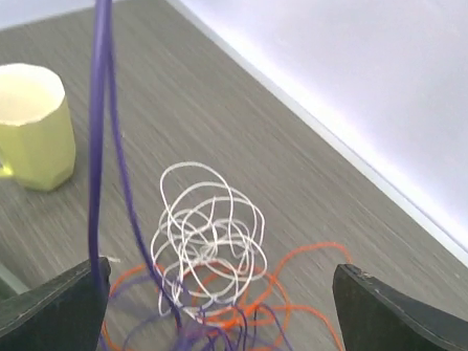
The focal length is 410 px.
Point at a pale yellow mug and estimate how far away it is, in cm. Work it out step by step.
Location: (19, 99)
Endpoints: (7, 177), (29, 65)
Size in pixels = sqrt((29 - 7)^2 + (177 - 65)^2) = 114 px
True size ≈ 11.3 cm
Depth = focal length * true size / size in pixels = 410 * 11.3 / 114 = 40.6 cm
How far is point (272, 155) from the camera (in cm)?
53.1
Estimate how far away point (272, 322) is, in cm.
40.4
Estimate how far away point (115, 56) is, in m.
0.601
